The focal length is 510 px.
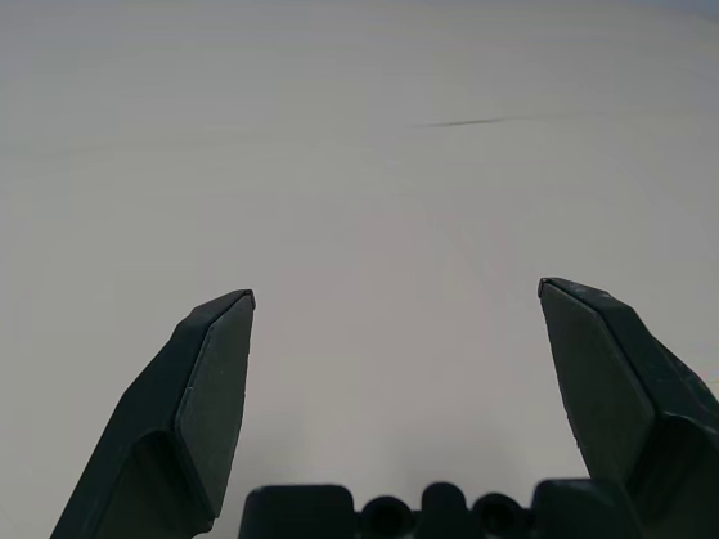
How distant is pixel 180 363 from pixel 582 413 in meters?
0.08

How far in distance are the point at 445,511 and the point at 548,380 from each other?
182 mm

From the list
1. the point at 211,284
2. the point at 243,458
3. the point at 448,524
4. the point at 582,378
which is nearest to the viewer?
the point at 448,524

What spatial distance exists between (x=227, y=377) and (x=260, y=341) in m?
0.13

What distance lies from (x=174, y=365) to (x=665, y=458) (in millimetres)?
81

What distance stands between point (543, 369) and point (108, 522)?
0.671 feet

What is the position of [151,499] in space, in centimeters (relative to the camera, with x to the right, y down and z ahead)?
(-3.2, 3.5, 7.6)

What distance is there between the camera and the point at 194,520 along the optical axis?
0.09 meters

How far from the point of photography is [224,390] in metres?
0.10

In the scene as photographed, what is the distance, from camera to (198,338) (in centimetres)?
9.5

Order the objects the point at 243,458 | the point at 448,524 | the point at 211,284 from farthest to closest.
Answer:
1. the point at 211,284
2. the point at 243,458
3. the point at 448,524

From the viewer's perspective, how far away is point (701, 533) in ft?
0.23

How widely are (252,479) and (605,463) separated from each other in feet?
0.42

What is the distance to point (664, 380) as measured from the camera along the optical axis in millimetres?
79

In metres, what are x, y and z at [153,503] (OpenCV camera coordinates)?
(-0.032, 0.036, 0.077)

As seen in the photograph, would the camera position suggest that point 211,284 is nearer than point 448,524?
No

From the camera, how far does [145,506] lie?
2.94 inches

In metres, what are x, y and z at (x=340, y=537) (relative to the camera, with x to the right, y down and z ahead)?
(-0.002, 0.032, 0.060)

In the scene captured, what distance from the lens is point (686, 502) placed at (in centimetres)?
7.2

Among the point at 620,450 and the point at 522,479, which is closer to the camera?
the point at 620,450

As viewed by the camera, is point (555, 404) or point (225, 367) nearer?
point (225, 367)

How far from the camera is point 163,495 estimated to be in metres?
0.08

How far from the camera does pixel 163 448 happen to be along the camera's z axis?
0.254ft
